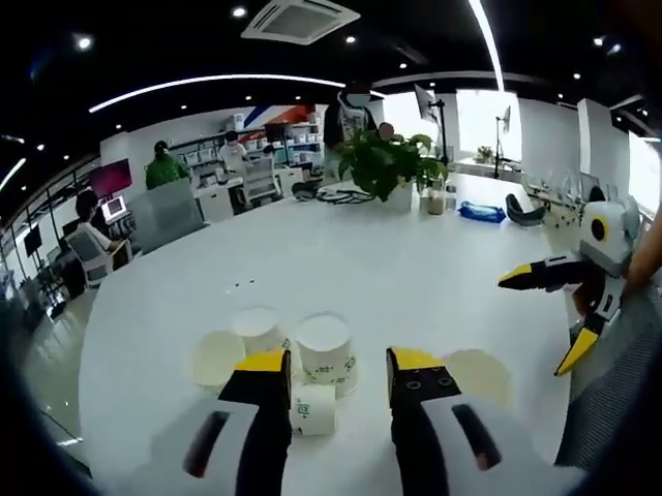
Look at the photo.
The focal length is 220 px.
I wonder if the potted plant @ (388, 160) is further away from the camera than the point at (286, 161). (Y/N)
N.

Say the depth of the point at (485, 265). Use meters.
0.40 m.

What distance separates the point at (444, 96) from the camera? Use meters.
4.21 m.

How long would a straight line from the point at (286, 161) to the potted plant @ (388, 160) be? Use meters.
3.73 m.

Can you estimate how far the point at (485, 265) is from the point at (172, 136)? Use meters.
5.31 m.

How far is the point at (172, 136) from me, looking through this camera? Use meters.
3.22 m.

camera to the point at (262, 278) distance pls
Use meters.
0.45 m.

